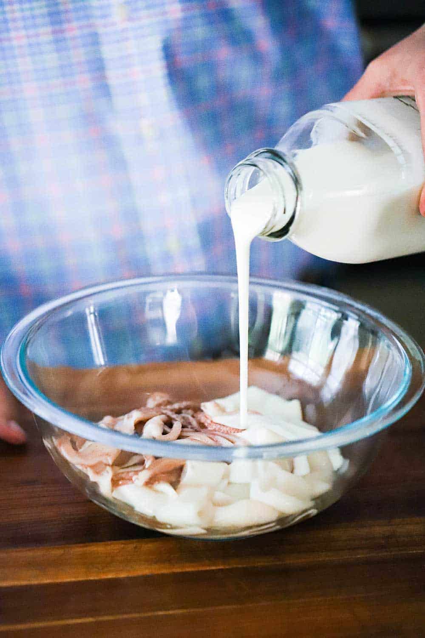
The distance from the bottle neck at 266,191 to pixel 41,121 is 0.261 metres.
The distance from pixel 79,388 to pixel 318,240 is 0.172 metres.
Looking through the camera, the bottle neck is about 0.543 metres away.
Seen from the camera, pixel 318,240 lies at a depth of 0.566 metres.
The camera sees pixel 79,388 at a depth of 0.600 metres.
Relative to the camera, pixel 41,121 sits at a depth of 0.734 metres.
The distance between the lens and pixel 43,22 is 0.718 metres.
